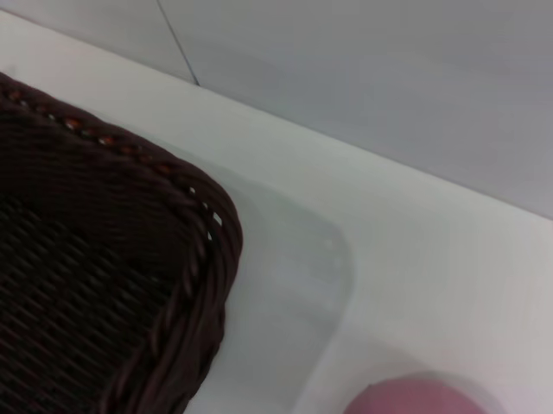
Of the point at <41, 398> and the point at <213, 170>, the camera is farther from the point at <213, 170>.
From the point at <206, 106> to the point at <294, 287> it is 17.7 centimetres.
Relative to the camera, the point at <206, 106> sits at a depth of 44.3 centimetres.
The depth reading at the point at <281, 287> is 36.8 centimetres.
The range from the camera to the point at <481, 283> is 34.7 centimetres.
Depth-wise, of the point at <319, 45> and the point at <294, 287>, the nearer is the point at <319, 45>.
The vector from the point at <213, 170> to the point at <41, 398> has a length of 20.1 centimetres.
